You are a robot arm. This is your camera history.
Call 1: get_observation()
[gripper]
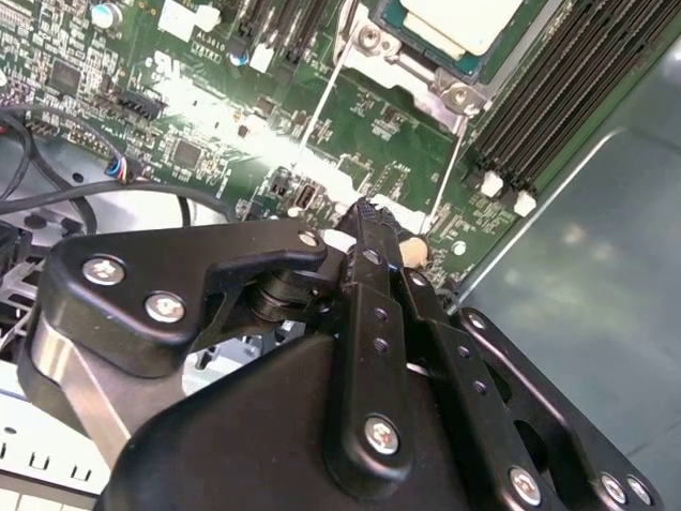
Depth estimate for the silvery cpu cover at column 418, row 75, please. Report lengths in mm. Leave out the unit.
177
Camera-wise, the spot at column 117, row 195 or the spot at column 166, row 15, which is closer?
spot at column 166, row 15
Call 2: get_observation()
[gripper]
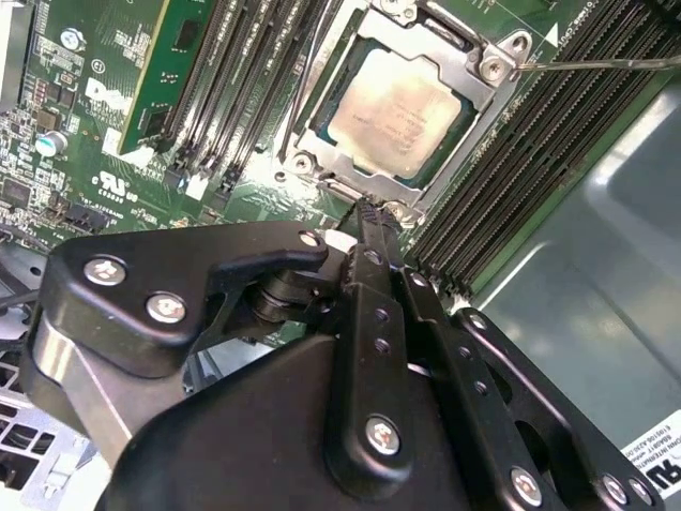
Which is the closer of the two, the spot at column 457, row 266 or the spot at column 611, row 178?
spot at column 611, row 178
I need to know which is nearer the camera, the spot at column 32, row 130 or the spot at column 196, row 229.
spot at column 196, row 229
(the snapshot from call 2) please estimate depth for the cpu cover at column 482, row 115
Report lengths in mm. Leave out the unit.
172
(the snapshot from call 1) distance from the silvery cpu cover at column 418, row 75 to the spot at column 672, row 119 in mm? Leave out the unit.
101
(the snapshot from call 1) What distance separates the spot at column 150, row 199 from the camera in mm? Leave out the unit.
228
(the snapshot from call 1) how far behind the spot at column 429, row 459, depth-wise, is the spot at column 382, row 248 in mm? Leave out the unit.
75
